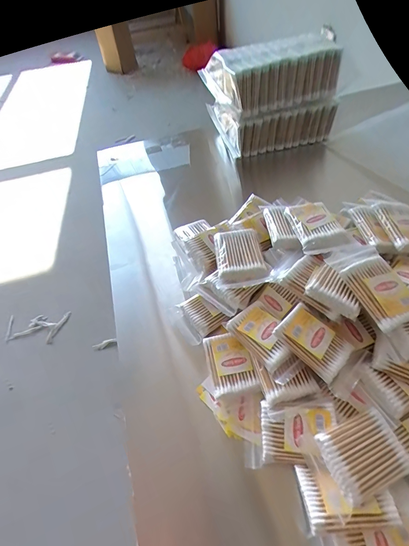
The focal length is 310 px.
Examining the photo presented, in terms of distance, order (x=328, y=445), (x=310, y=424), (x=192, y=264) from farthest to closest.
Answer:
(x=192, y=264)
(x=310, y=424)
(x=328, y=445)

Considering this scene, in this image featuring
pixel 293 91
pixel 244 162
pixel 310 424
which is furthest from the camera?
pixel 244 162

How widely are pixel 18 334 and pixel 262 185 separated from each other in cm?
83.3

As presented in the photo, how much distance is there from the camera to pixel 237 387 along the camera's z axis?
0.335 metres

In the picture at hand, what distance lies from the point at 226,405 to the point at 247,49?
1.980 feet

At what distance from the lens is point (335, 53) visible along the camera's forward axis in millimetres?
529

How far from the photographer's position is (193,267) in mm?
427

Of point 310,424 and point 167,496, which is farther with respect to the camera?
point 167,496

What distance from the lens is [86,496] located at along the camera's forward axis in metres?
0.963

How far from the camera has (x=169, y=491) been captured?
1038mm

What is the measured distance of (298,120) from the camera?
0.587 m

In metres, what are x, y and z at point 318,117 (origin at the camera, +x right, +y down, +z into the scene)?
(0.218, -0.296, 0.591)

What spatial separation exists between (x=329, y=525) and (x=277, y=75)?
1.989ft

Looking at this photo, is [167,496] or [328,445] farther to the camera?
[167,496]

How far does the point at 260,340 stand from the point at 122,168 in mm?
514

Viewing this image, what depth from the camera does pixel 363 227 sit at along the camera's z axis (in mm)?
391

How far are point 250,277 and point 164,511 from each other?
1.038m

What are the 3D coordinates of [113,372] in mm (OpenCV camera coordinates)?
(-285, 310, 974)

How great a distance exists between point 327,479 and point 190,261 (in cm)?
28.5

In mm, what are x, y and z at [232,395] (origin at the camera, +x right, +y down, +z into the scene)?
(30, 133, 337)

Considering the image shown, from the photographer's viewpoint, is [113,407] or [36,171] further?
[36,171]

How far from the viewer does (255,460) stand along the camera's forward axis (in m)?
0.306

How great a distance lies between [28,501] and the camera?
91.0cm
